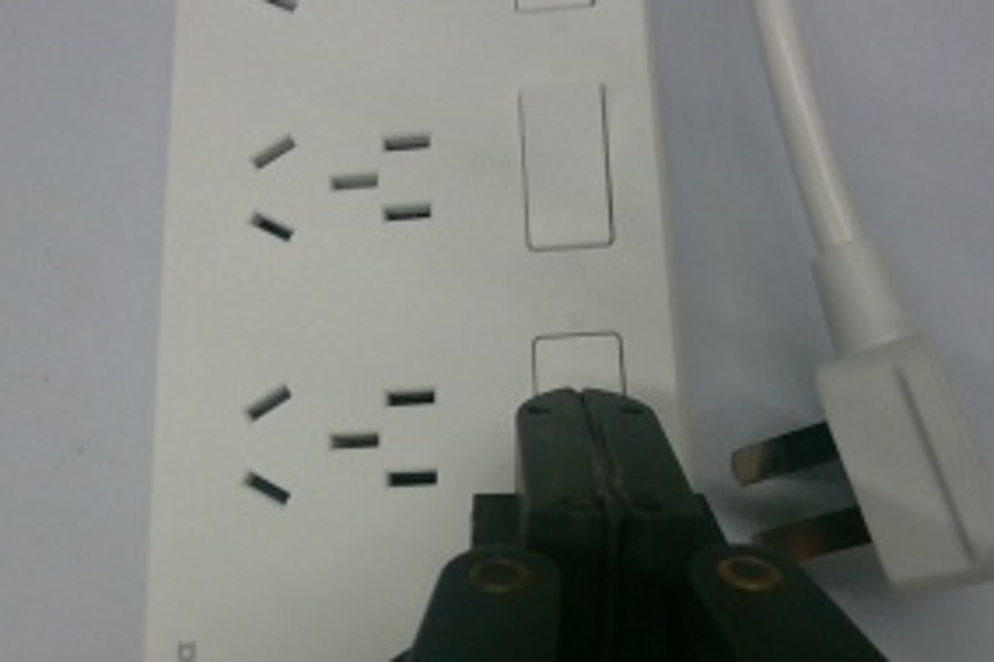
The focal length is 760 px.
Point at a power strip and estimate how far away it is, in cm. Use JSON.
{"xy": [414, 222], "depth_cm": 12.4}
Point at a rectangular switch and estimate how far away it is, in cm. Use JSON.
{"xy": [565, 138], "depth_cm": 12.4}
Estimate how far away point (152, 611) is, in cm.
11.8
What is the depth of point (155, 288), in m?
0.155
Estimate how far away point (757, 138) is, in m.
0.145
